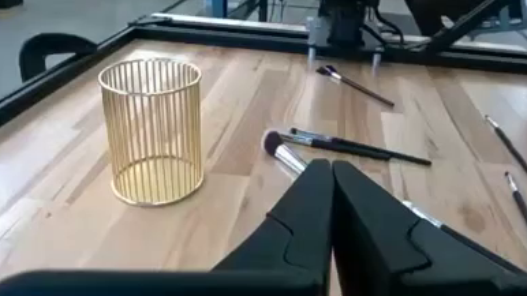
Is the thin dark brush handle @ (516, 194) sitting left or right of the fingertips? right
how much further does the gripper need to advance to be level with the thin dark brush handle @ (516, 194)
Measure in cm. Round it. 26
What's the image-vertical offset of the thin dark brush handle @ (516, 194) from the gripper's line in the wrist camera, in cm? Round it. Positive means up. -16
